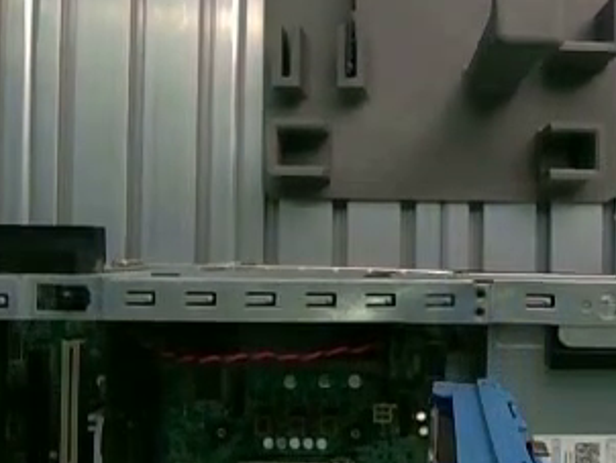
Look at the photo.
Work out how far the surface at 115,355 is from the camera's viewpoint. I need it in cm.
From the lens, the surface at 115,355 is about 41 cm away.
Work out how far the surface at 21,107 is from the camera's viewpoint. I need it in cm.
From the lens, the surface at 21,107 is about 49 cm away.
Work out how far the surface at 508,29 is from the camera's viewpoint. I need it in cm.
From the lens, the surface at 508,29 is about 32 cm away.
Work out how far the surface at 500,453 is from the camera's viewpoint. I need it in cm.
From the lens, the surface at 500,453 is about 17 cm away.
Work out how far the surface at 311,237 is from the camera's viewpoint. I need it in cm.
From the lens, the surface at 311,237 is about 47 cm away.
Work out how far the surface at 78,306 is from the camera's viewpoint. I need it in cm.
From the lens, the surface at 78,306 is about 31 cm away.
